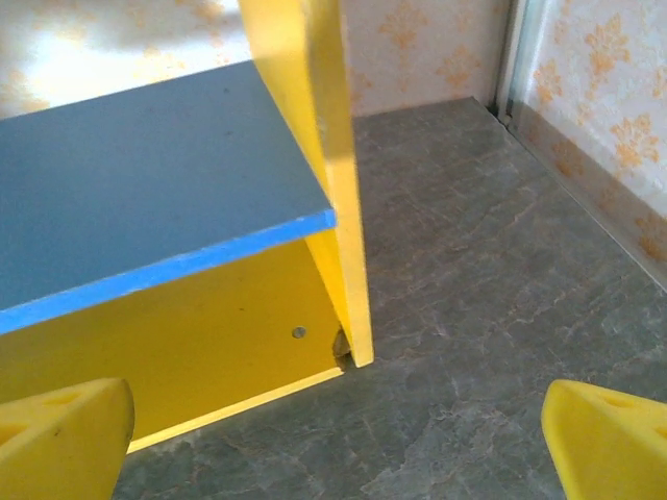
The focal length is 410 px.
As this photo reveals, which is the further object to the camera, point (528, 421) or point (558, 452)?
point (528, 421)

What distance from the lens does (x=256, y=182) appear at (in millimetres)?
198

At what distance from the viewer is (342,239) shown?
0.192 meters

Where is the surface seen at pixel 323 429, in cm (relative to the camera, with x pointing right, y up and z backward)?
(-0.9, -11.4, -25.2)

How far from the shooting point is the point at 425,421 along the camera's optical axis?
249 mm

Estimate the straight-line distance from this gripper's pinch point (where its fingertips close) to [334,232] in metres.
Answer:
0.109

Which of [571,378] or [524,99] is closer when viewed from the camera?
[571,378]

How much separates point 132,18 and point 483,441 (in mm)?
494

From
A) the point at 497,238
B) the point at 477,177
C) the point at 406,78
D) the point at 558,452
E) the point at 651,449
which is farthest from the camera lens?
the point at 406,78

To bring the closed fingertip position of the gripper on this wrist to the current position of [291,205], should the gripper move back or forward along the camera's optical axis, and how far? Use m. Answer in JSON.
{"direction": "forward", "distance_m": 0.090}

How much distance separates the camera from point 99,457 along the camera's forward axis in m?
0.081

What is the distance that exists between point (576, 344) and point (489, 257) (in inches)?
3.62

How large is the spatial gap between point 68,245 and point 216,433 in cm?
14.9

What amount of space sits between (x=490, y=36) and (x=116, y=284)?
1.690ft

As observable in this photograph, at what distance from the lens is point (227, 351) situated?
28.6cm

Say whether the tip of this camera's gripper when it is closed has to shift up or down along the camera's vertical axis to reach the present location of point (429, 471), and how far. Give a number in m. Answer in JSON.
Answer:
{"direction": "down", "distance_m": 0.092}

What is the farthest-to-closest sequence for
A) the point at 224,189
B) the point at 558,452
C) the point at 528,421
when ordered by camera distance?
the point at 528,421 > the point at 224,189 > the point at 558,452

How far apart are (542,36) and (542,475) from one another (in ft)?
1.511

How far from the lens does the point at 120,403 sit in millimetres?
88

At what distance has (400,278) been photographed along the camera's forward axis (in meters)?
0.330

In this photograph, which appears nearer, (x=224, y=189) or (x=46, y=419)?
(x=46, y=419)

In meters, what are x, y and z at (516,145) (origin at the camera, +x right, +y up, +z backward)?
(0.196, 0.111, -0.445)

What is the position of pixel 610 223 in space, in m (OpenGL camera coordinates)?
(0.283, 0.024, -0.419)

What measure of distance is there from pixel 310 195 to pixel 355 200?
2.2 cm

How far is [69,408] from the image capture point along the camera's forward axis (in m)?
0.074

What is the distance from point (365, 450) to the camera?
24.1 cm

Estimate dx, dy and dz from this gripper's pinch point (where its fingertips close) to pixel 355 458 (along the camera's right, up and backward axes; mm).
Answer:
(10, -90, -145)
